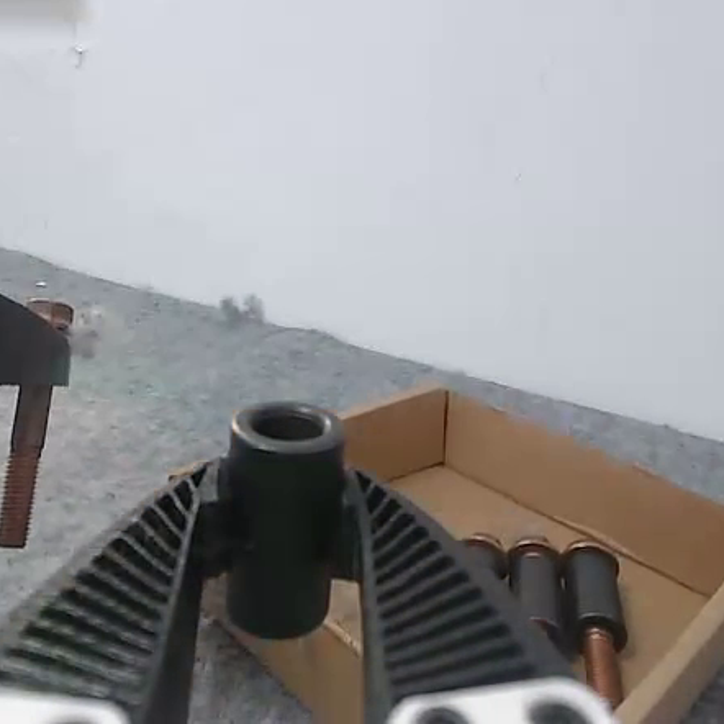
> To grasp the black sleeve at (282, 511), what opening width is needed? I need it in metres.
0.018 m
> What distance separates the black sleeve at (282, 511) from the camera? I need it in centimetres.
11.1 cm
